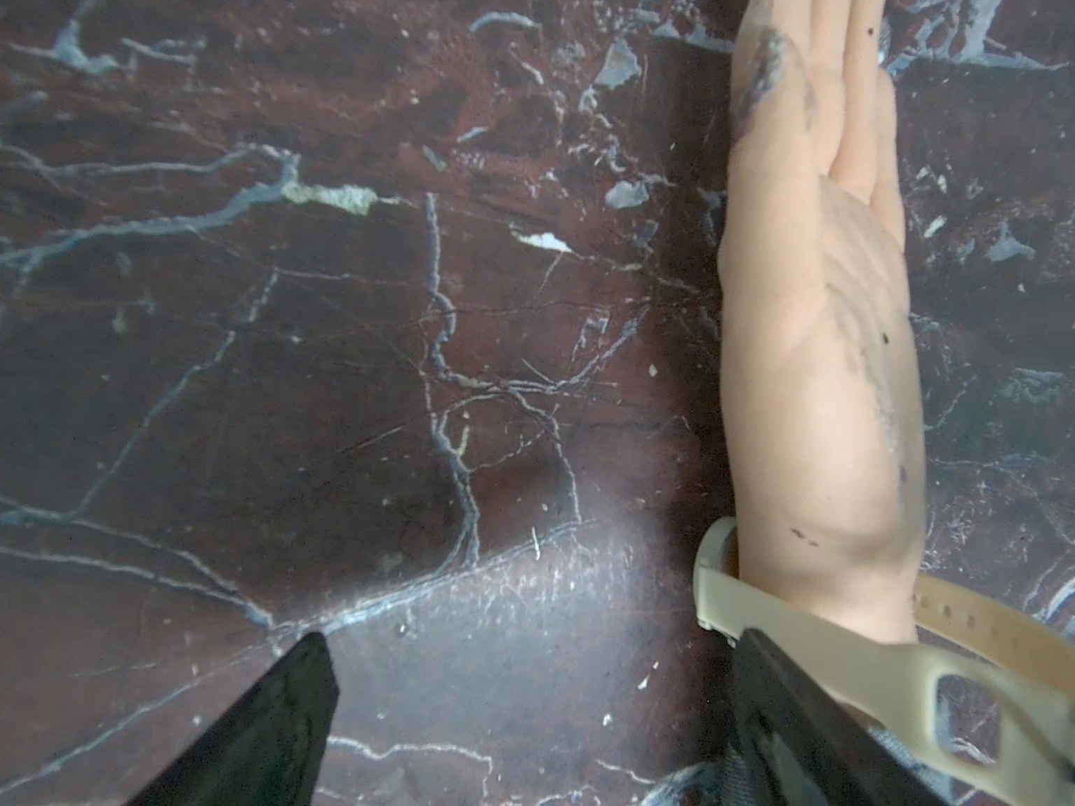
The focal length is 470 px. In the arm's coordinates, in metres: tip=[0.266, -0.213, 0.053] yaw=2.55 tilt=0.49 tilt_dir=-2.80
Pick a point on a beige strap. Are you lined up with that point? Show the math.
Beige strap: at (1059, 763)
Spot straight below the gripper: (488, 563)
Error right in the picture ≈ 0.077 m
Error up in the picture ≈ -0.006 m
Picture right, in the arm's axes = (cos(yaw), sin(yaw)) = (cos(2.55), sin(2.55)) = (-0.830, 0.558)
Picture up, in the arm's axes = (-sin(yaw), cos(yaw)) = (-0.558, -0.830)
Move = error right · picture right + error up · picture up = 0.077 · (-0.830, 0.558) + (-0.006) · (-0.558, -0.830) = (-0.061, 0.048) m
Goal = tip + move = (0.266, -0.213) + (-0.061, 0.048) = (0.205, -0.165) m
Length of the move = √((-0.061)² + 0.048²) = 0.078 m
Lined up (within 0.02 m)? 0.078 ≥ 0.02, so no
